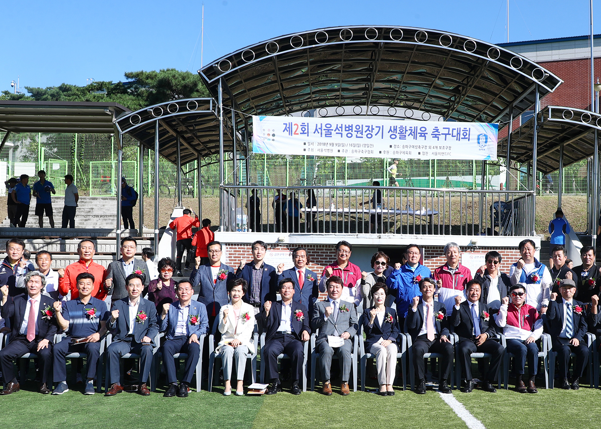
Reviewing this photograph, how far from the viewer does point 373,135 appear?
45.6ft

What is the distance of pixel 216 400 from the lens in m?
7.16

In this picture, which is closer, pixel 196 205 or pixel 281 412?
pixel 281 412

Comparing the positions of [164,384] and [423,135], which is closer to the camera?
[164,384]

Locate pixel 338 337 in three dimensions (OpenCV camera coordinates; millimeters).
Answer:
(421, 1373, 7765)

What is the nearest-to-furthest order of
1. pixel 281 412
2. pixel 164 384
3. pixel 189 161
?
1. pixel 281 412
2. pixel 164 384
3. pixel 189 161

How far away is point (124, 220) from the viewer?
58.0 ft

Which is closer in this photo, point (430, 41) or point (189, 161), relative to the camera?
point (430, 41)

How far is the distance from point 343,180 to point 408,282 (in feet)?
56.9

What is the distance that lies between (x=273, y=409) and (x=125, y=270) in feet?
9.56

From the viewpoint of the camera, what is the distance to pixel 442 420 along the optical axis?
20.8 feet

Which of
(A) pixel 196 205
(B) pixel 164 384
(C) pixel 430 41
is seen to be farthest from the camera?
(A) pixel 196 205

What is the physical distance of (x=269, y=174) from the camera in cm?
2566

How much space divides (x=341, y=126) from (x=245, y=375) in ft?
23.1

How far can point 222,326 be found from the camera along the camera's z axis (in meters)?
7.73

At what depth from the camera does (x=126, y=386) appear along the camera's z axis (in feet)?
25.6

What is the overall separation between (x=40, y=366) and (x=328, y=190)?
10.8 m

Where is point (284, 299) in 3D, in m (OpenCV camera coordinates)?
(-0.18, 0.95, 7.86)

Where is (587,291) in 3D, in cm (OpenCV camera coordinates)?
(346, 93, 825)

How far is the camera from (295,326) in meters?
7.80

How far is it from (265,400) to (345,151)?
24.9ft

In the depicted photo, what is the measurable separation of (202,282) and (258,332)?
108cm

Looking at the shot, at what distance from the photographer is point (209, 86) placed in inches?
561
